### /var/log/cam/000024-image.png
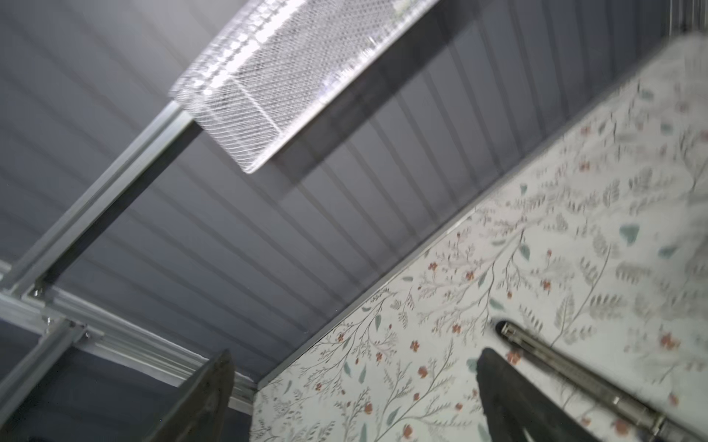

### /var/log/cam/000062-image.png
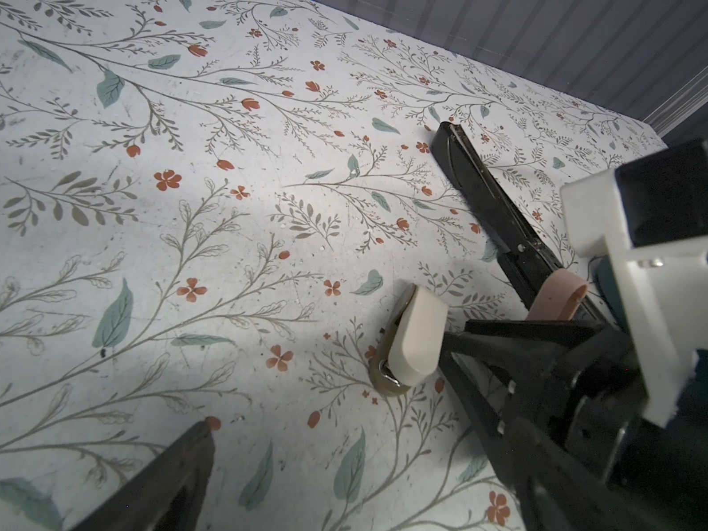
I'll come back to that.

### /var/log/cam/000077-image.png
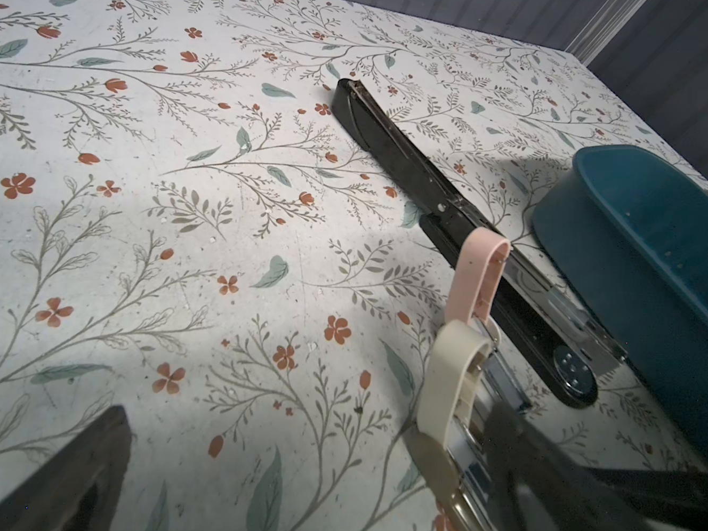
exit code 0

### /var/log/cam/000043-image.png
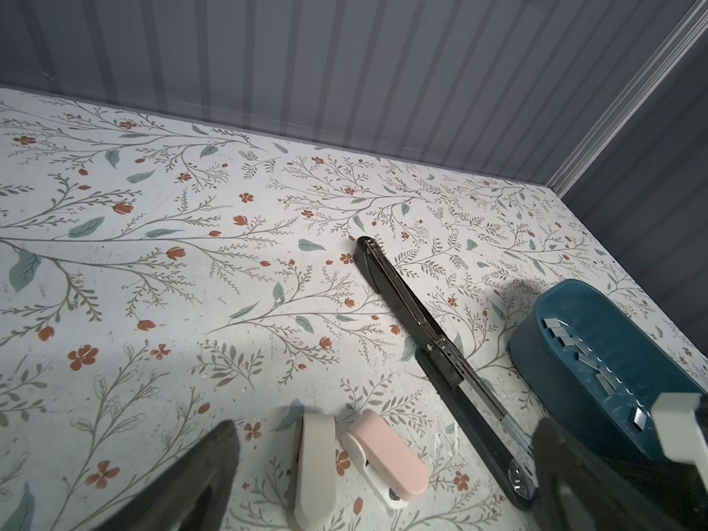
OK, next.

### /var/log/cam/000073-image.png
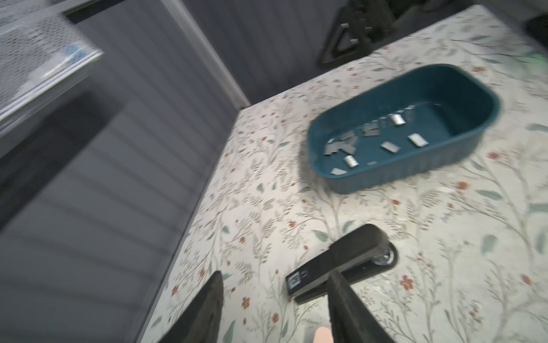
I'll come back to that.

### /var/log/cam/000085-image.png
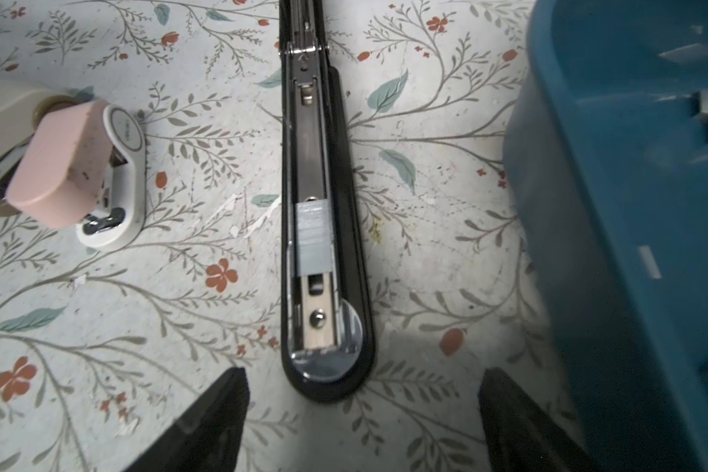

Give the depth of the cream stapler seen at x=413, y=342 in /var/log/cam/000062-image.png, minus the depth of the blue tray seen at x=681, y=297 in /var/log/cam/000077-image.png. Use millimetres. -68
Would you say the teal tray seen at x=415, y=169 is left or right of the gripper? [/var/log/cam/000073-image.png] right
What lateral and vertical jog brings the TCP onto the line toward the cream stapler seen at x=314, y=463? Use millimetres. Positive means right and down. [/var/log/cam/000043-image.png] (-44, +105)
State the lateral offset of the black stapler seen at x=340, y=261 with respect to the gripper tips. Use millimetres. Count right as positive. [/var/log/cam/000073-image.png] +82
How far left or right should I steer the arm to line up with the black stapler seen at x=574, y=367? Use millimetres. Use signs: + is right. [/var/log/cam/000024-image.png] +236
